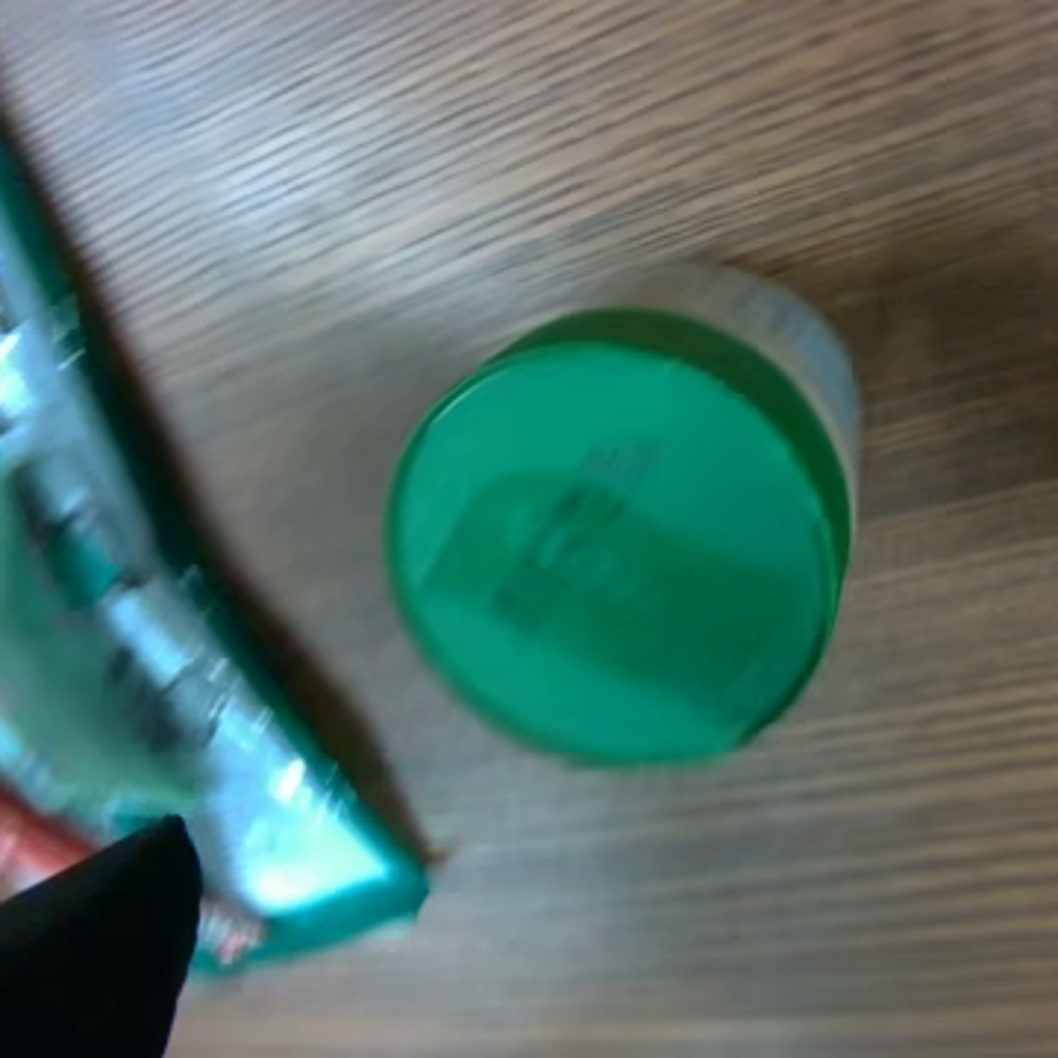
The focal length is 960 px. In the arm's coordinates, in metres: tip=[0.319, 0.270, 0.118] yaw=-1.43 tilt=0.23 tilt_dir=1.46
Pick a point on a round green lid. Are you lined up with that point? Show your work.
Round green lid: at (621, 533)
Going straight down, the gripper lands at: (723, 666)
Gap right in the picture ≈ -0.014 m
Gap up in the picture ≈ 0.019 m
Picture right, in the arm's axes = (cos(yaw), sin(yaw)) = (cos(-1.43), sin(-1.43)) = (0.140, -0.990)
Picture up, in the arm's axes = (-sin(yaw), cos(yaw)) = (0.990, 0.140)
Move = gap right * picture right + gap up * picture up = -0.014 * (0.140, -0.990) + 0.019 * (0.990, 0.140) = (0.017, 0.017) m
Target = tip + move = (0.319, 0.270) + (0.017, 0.017) = (0.336, 0.287) m
Distance to move = sqrt(0.017^2 + 0.017^2) = 0.024 m
Lined up (within 0.02 m)? 0.024 >= 0.02, so no
